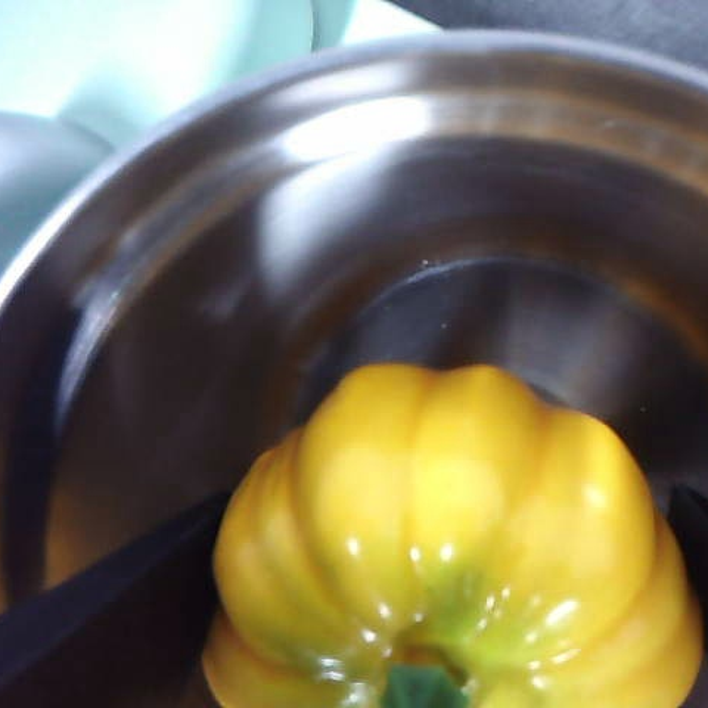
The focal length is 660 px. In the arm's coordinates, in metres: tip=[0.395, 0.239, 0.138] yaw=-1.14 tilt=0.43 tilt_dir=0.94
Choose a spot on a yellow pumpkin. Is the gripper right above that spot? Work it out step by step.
Yellow pumpkin: pixel (453, 547)
Where the gripper would land: (456, 511)
Gap right in the image ~ 0.007 m
Gap up in the image ~ 0.005 m, after correcting for the viewing angle (in raw pixels, the point is below the landing spot)
Image right, in the arm's axes = (cos(yaw), sin(yaw)) = (cos(-1.14), sin(-1.14)) = (0.418, -0.909)
Image up, in the arm's axes = (-sin(yaw), cos(yaw)) = (0.909, 0.418)
Move = gap right * image right + gap up * image up = 0.007 * (0.418, -0.909) + 0.005 * (0.909, 0.418) = (0.007, -0.004) m
New position = tip + move = (0.395, 0.239) + (0.007, -0.004) = (0.402, 0.235) m
Length of the move = sqrt(0.007**2 + (-0.004)**2) = 0.008 m
Lined up (within 0.02 m)? 0.008 < 0.02, so yes
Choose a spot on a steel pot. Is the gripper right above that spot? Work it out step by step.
Steel pot: pixel (453, 162)
Where the gripper would land: (456, 511)
Gap right in the image ~ -0.002 m
Gap up in the image ~ 0.066 m
Image right, in the arm's axes = (cos(yaw), sin(yaw)) = (cos(-1.14), sin(-1.14)) = (0.418, -0.909)
Image up, in the arm's axes = (-sin(yaw), cos(yaw)) = (0.909, 0.418)
Move = gap right * image right + gap up * image up = -0.002 * (0.418, -0.909) + 0.066 * (0.909, 0.418) = (0.059, 0.029) m
New position = tip + move = (0.395, 0.239) + (0.059, 0.029) = (0.454, 0.268) m
Length of the move = sqrt(0.059**2 + 0.029**2) = 0.066 m
Lined up (within 0.02 m)? 0.066 >= 0.02, so no
